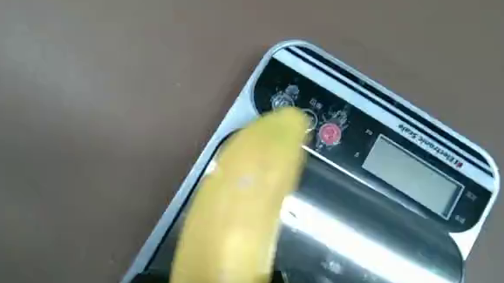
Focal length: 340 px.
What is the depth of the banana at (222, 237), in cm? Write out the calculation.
Physical size ~ 3.9 cm
Edges: (183, 229), (274, 249)
Apparent size = sqrt((274 - 183)**2 + (249 - 229)**2) = 93 px
Depth = focal length * physical size / apparent size = 340 * 3.9 / 93 = 14.3 cm
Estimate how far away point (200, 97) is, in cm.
20.0
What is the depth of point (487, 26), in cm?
21.5
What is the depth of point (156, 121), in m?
0.197
